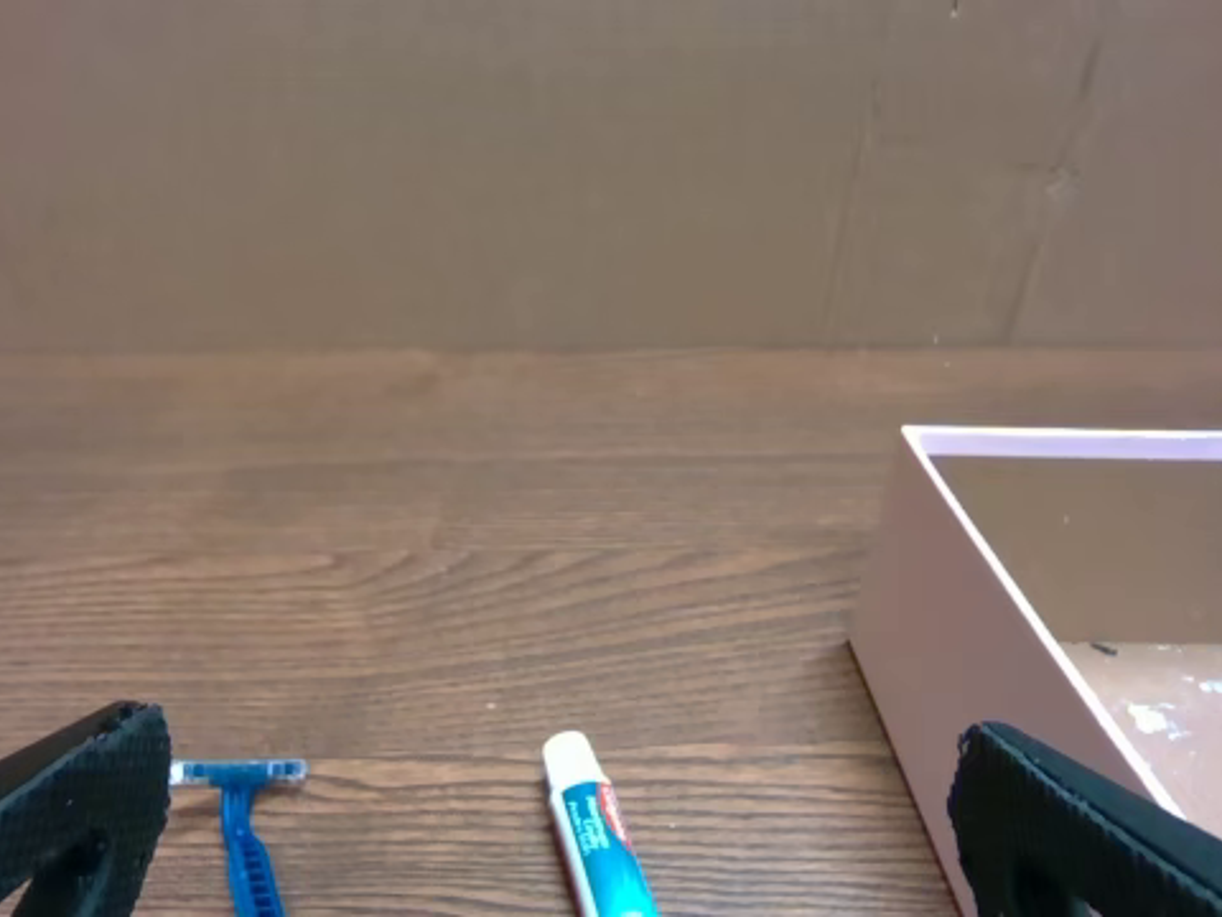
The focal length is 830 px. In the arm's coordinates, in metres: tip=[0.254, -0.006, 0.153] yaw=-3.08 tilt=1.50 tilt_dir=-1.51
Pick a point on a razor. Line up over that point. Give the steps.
Razor: at (250, 844)
Spot straight below the gripper: below the image
Gap right in the image ≈ -0.090 m
Gap up in the image ≈ 0.096 m
Image right, in the arm's axes = (cos(yaw), sin(yaw)) = (cos(-3.08), sin(-3.08)) = (-0.998, -0.062)
Image up, in the arm's axes = (-sin(yaw), cos(yaw)) = (0.062, -0.998)
Move = gap right * image right + gap up * image up = -0.090 * (-0.998, -0.062) + 0.096 * (0.062, -0.998) = (0.096, -0.090) m
Target = tip + move = (0.254, -0.006) + (0.096, -0.090) = (0.350, -0.096) m
Distance to move = sqrt(0.096^2 + (-0.090)^2) = 0.132 m
Lined up already (within 0.02 m)? 0.132 >= 0.02, so no
